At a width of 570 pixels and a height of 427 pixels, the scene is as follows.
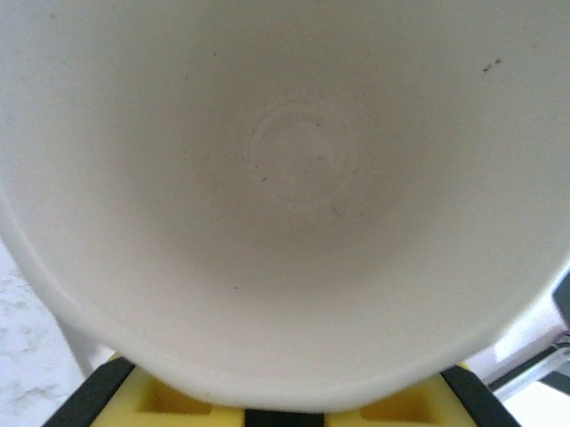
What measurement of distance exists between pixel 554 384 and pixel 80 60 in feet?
3.498

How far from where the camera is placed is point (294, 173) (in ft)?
0.391

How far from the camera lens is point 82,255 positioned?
0.052m

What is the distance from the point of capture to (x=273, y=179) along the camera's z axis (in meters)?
0.118

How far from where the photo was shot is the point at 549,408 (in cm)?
78.2

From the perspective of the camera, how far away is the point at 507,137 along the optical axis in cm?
6.0

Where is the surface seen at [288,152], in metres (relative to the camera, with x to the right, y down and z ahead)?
(0.001, -0.020, 0.119)

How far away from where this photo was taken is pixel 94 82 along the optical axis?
6.6 cm

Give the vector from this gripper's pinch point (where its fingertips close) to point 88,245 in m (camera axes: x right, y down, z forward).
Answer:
(-0.032, -0.024, -0.041)

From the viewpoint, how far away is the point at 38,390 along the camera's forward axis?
1.535 feet

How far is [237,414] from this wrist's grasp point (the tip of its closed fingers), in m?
0.046

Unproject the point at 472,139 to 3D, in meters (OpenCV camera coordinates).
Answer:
(0.038, -0.015, 0.069)

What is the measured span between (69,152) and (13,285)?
0.600 m

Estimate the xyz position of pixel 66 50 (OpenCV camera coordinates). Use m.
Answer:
(-0.038, -0.028, 0.060)

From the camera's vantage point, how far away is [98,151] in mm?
66

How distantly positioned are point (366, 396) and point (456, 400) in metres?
0.019

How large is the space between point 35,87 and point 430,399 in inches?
3.13

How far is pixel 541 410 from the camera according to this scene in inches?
30.74

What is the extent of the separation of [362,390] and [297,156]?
0.087m
